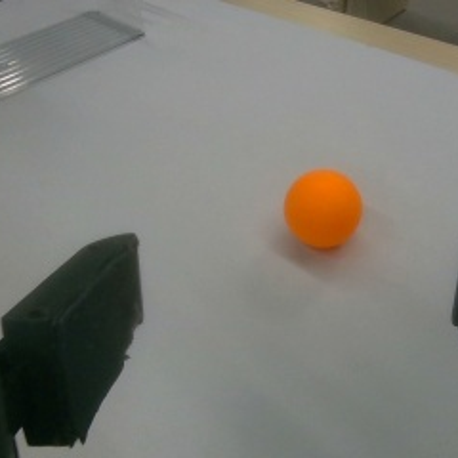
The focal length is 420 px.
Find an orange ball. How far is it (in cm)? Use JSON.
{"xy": [325, 201], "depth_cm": 20.2}
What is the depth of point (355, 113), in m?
0.312
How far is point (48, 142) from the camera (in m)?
0.298
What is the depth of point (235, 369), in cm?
18.2
